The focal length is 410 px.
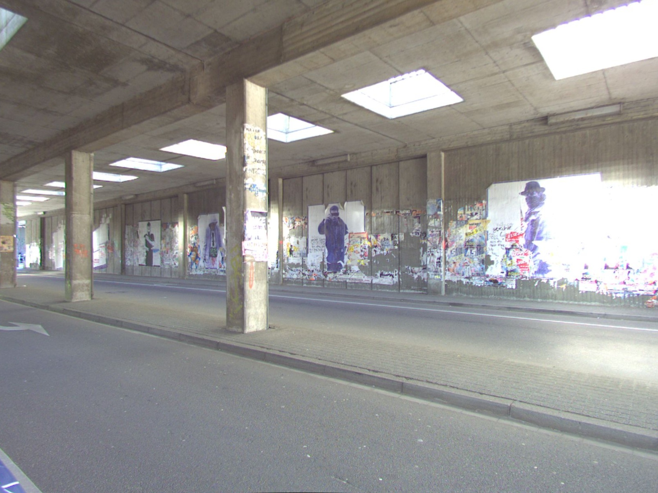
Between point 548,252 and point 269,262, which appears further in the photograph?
point 548,252

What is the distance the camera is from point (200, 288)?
1764 centimetres

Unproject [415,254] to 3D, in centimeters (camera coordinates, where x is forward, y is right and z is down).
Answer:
(1389, 285, 25)

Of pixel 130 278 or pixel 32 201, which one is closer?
pixel 130 278

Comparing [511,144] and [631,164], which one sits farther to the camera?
[511,144]

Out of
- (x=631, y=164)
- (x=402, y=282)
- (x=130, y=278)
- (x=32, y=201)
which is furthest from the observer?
(x=32, y=201)

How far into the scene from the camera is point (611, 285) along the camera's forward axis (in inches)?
423

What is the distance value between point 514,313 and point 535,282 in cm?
207

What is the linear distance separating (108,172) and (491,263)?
15.3 meters

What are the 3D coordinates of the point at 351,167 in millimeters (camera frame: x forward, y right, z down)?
(15166, 824, -2848)

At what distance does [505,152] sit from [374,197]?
4.49 m

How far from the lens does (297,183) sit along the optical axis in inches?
671

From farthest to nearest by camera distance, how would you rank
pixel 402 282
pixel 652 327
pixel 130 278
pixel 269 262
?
1. pixel 130 278
2. pixel 402 282
3. pixel 652 327
4. pixel 269 262

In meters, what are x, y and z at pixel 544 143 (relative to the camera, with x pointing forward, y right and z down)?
(11.59, 5.85, -2.73)

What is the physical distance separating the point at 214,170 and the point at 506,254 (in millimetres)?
11735

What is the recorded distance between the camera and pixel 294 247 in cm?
1705

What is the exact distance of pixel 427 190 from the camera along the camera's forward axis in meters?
13.5

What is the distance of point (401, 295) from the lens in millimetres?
13551

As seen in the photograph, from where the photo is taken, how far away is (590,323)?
28.4 feet

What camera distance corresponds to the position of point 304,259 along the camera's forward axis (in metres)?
16.8

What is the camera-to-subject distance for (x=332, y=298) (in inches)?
530

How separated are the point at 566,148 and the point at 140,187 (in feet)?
62.4

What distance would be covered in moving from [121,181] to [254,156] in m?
16.1
